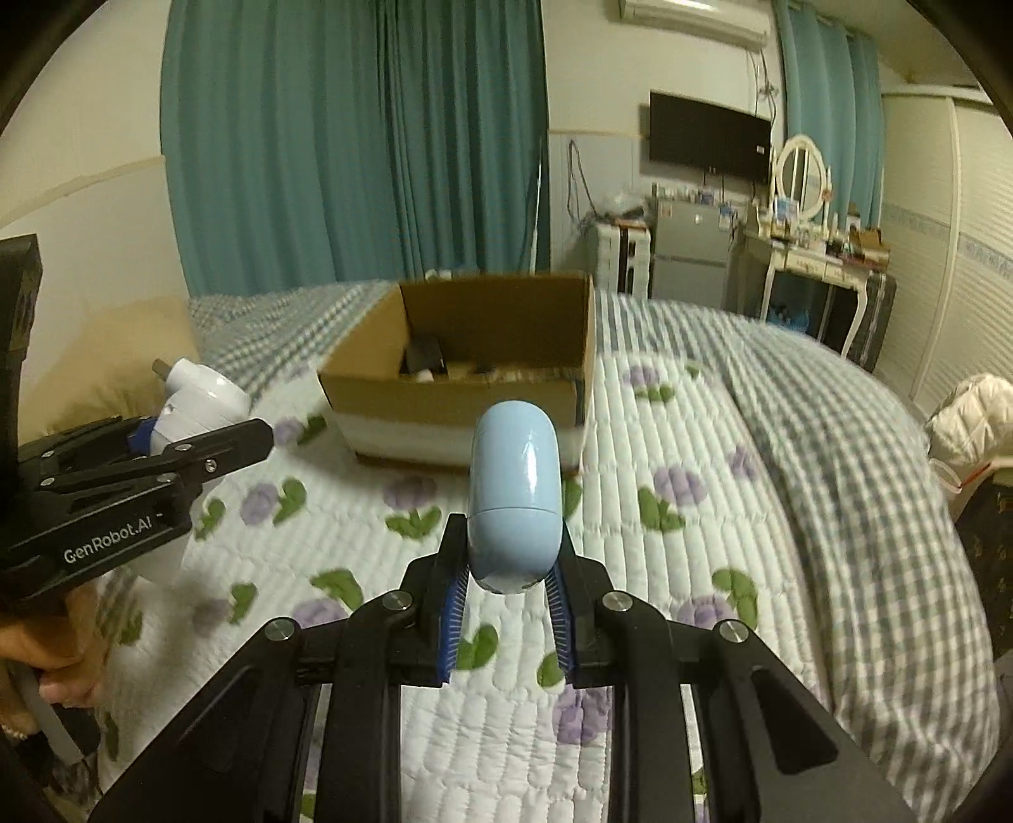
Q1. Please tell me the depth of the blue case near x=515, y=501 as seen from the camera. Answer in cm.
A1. 8.3

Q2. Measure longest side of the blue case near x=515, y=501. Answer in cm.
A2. 4.7

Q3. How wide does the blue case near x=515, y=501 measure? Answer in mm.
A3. 21

